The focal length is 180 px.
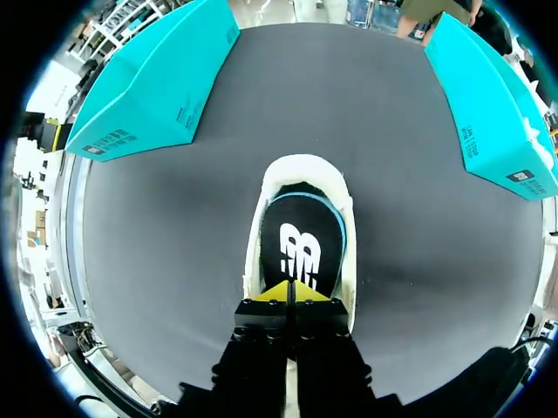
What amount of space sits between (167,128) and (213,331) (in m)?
0.28

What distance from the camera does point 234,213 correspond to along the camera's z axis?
0.687 feet

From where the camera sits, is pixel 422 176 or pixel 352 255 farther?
pixel 422 176

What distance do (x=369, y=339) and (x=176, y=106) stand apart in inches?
15.26

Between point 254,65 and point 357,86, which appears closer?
point 357,86

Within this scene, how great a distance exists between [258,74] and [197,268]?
30.0cm

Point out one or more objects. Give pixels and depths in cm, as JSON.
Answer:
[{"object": "black insole", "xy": [300, 240], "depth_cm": 11.4}]

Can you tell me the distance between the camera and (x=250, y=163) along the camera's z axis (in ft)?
0.69

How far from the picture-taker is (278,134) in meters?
0.21

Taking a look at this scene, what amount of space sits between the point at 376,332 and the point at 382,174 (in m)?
0.20

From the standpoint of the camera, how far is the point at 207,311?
20.7 cm

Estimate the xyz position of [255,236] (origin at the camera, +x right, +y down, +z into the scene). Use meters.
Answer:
(-0.025, 0.015, 0.123)

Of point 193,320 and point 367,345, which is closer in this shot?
point 367,345

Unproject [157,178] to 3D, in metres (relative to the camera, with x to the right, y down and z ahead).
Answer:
(-0.215, -0.058, 0.229)

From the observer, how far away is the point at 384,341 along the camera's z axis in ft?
0.59

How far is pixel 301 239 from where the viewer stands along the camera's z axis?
11.4 centimetres

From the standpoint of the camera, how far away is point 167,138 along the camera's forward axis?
0.660 feet

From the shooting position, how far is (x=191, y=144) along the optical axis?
22.4 centimetres
